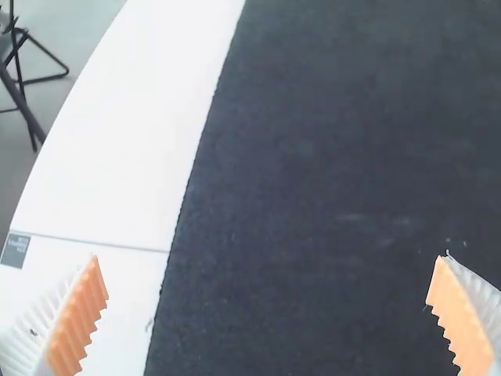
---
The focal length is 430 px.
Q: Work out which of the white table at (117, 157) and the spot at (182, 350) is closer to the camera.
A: spot at (182, 350)
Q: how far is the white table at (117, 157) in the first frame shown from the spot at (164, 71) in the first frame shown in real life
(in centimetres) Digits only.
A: 17.1
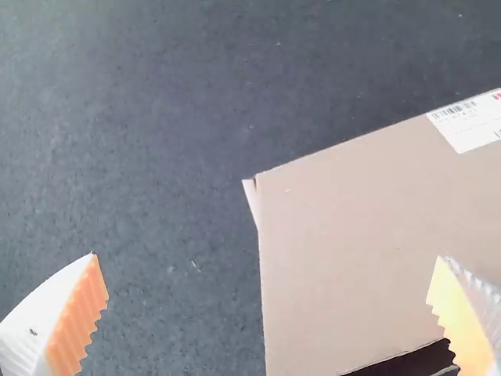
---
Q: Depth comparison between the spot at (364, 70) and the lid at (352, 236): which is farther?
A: spot at (364, 70)
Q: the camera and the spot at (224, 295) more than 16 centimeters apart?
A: Yes.
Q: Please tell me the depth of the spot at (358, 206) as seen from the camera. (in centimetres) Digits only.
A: 19.6
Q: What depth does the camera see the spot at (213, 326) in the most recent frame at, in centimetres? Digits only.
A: 29.8
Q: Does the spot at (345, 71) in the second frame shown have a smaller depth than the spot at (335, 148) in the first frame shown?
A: Yes.
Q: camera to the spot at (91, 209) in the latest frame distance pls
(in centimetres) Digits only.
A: 34.4
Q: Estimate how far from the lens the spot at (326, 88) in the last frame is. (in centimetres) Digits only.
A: 31.5
